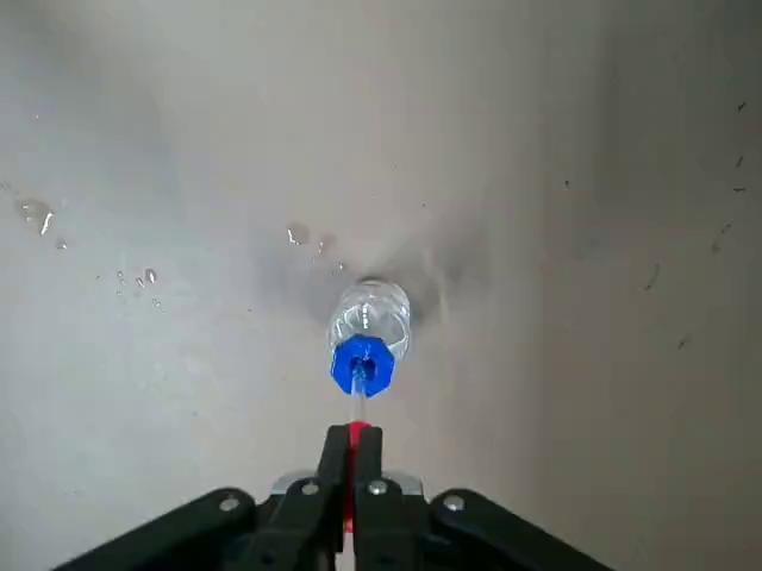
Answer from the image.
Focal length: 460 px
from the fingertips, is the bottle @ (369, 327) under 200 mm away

yes

